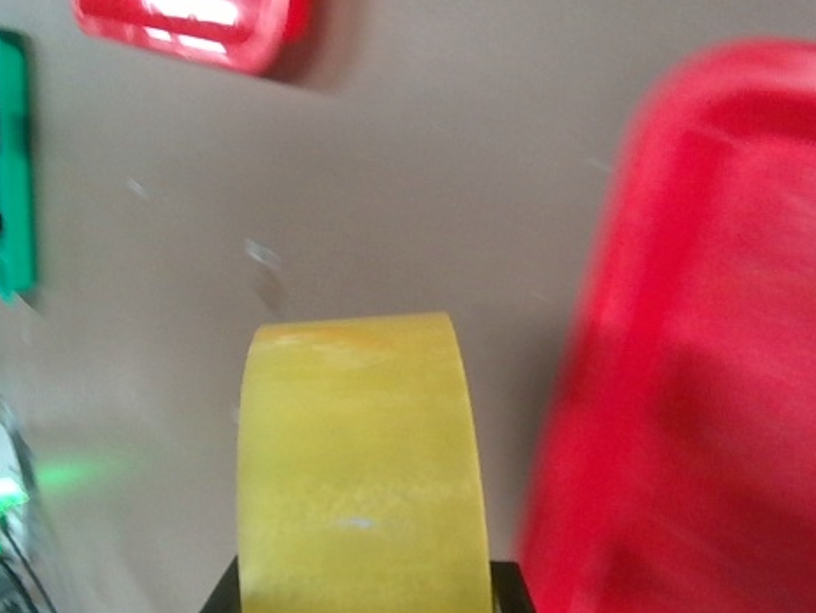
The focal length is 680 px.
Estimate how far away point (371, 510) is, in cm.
13.2
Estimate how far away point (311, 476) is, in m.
0.135
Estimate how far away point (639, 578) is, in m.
0.277
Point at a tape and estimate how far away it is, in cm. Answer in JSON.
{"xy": [365, 591], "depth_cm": 12.9}
